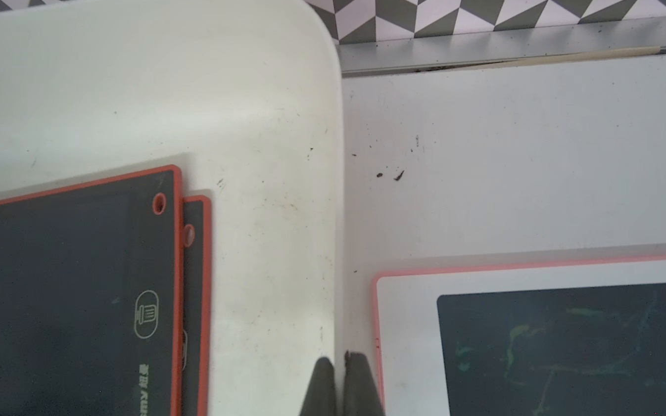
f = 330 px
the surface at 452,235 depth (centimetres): 17.5
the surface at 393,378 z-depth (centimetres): 15.7
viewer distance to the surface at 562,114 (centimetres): 19.2
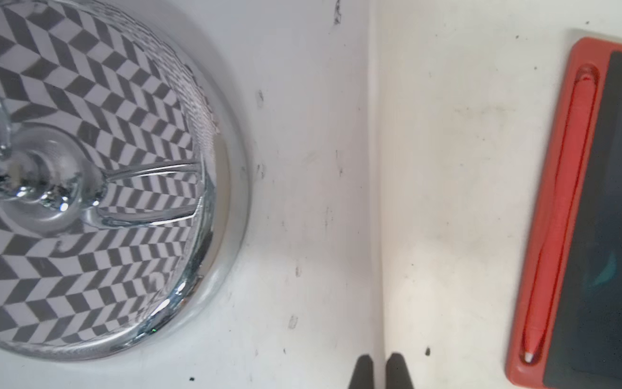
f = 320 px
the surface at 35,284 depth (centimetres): 15.9
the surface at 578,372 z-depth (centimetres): 12.1
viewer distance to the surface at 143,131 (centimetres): 16.2
